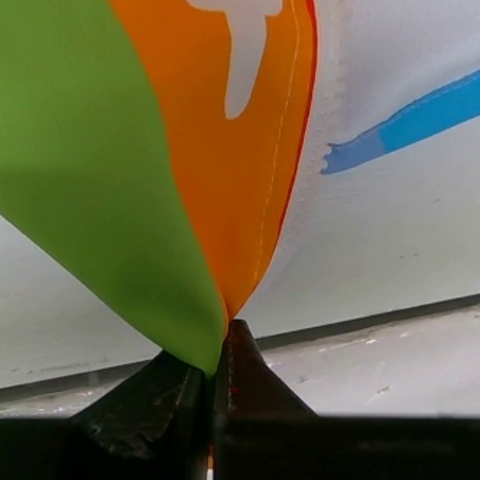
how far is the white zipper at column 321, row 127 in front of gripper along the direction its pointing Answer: approximately 2.6 in
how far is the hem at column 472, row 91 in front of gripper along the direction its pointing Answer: approximately 2.8 in
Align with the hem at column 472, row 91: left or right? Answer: right
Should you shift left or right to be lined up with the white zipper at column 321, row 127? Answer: right
